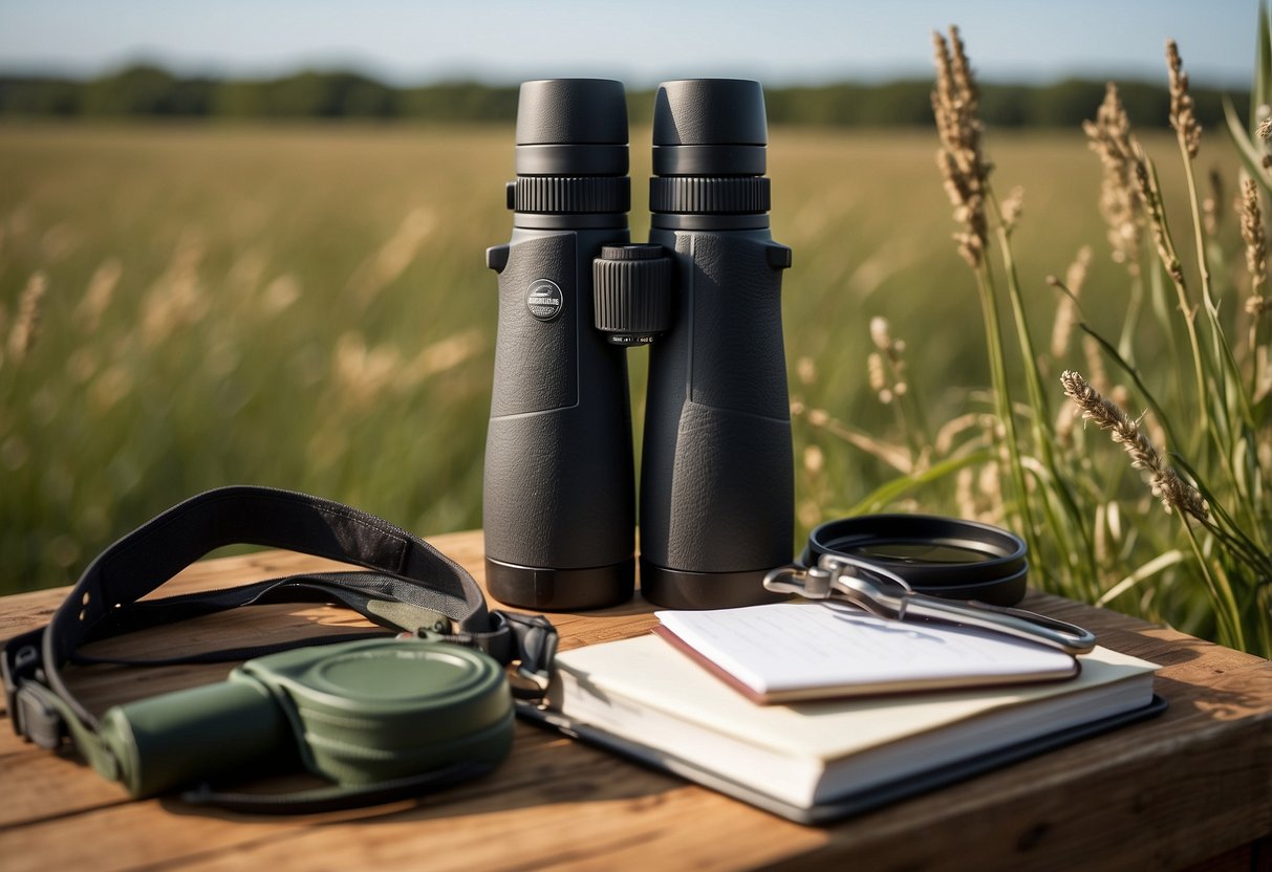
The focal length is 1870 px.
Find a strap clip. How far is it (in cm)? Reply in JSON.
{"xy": [532, 649], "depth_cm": 58.7}
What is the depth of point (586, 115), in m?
0.638
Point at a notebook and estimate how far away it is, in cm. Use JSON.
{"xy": [824, 731], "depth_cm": 52.5}
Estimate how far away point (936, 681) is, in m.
0.548
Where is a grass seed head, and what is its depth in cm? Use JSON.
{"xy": [961, 144], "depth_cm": 74.1}
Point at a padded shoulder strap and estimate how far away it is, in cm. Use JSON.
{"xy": [242, 527], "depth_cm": 67.9}
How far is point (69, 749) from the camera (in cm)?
56.0
